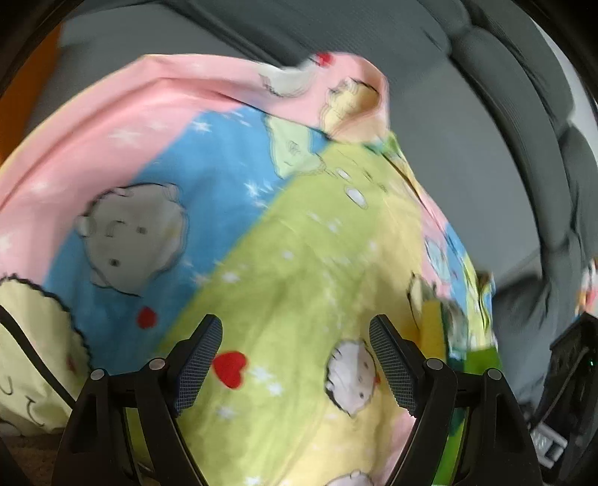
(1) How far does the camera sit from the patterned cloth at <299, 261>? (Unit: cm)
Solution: 20.2
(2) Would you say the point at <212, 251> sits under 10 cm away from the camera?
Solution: No.
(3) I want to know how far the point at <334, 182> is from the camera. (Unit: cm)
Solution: 29.4
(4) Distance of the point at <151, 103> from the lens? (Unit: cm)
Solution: 13.9
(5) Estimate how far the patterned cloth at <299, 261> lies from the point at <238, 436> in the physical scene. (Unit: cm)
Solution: 14.9
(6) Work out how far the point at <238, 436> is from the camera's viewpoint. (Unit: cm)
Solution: 11.6
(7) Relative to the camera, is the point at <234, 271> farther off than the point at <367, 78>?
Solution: No.
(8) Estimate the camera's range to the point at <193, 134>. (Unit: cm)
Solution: 15.8
